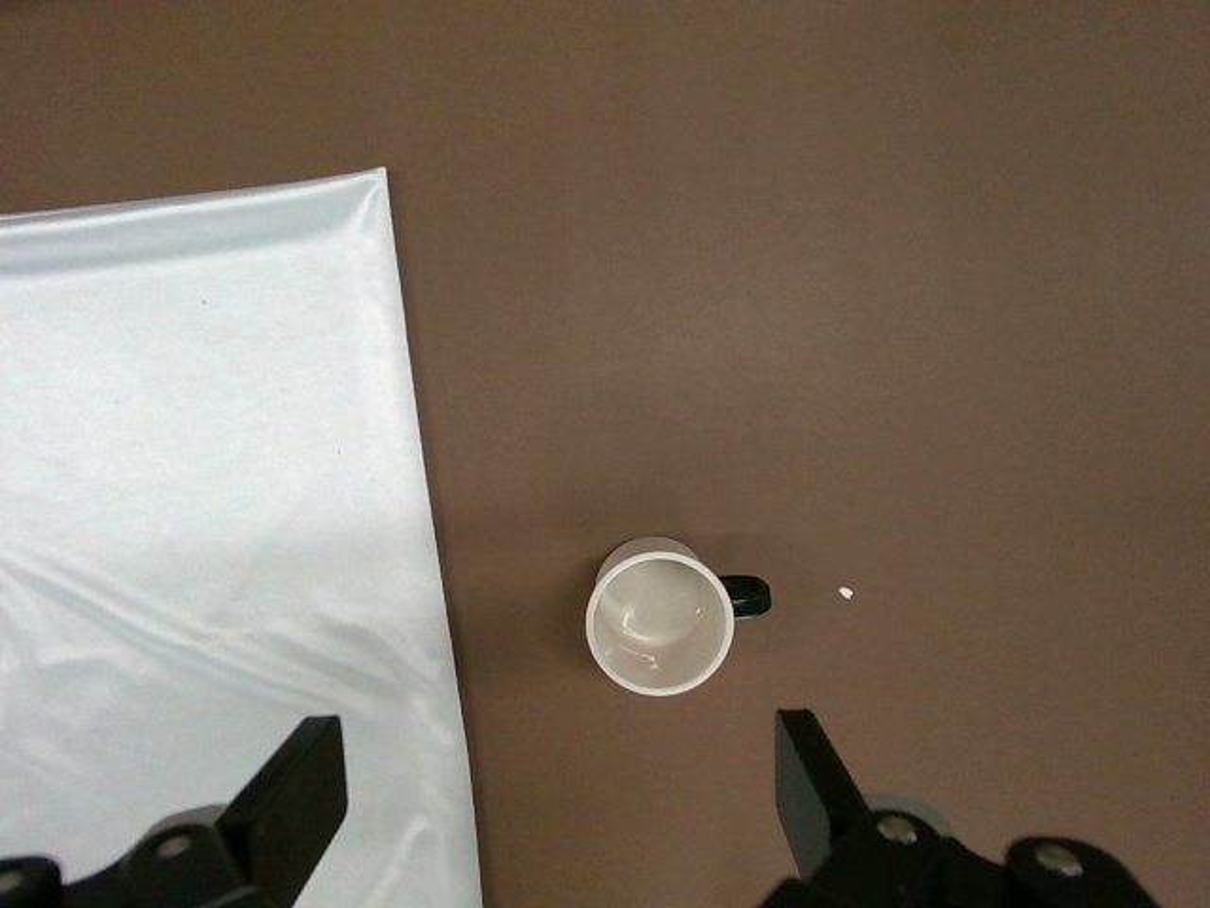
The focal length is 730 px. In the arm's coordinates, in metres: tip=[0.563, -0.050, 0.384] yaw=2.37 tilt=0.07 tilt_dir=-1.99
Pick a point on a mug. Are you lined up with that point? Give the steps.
Mug: at (660, 617)
Spot straight below the gripper: (603, 509)
Error right in the image ≈ 0.042 m
Error up in the image ≈ -0.082 m
Image right, in the arm's axes = (cos(yaw), sin(yaw)) = (cos(2.37), sin(2.37)) = (-0.717, 0.697)
Image up, in the arm's axes = (-sin(yaw), cos(yaw)) = (-0.697, -0.717)
Move = error right × image right + error up × image up = 0.042 × (-0.717, 0.697) + (-0.082) × (-0.697, -0.717) = (0.027, 0.088) m
Goal = tip + move = (0.563, -0.050) + (0.027, 0.088) = (0.590, 0.038) m
Length of the move = √(0.027² + 0.088²) = 0.092 m
Lined up (within 0.02 m)? 0.092 ≥ 0.02, so no
